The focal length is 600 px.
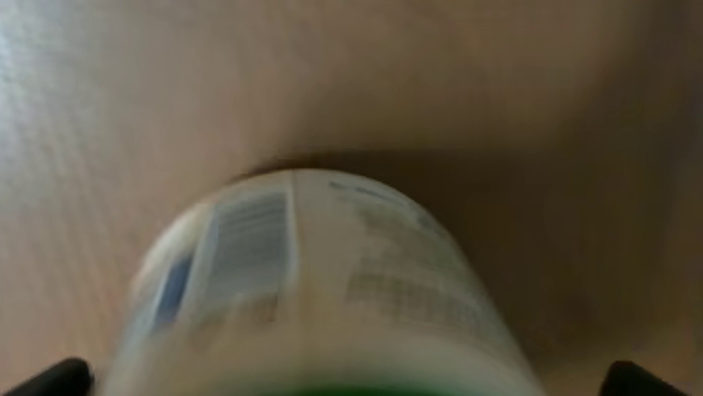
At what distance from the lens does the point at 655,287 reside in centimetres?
13.9

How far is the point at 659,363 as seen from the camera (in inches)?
5.82

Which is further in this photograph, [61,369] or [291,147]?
[291,147]

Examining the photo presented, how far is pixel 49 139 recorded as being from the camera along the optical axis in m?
0.107

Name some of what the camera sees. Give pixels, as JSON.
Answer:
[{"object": "barcode", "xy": [245, 248]}, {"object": "white bottle", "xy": [320, 309]}]

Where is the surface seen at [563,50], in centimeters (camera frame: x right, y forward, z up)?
(4.1, 11.5, 2.8)

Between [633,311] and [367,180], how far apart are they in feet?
0.240

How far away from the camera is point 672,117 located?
124 mm

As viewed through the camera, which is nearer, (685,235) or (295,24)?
(295,24)

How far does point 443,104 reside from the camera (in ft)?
0.380

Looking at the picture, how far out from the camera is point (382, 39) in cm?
11.0

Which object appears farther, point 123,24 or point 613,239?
point 613,239

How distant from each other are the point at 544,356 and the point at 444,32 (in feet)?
0.260

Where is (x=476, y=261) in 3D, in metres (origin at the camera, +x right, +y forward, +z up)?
(0.027, 0.130, -0.014)

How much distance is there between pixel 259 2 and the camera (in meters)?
0.104

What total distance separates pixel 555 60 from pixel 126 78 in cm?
8.0

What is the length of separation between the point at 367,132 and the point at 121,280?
5.7 centimetres

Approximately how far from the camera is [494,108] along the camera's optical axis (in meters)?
0.118
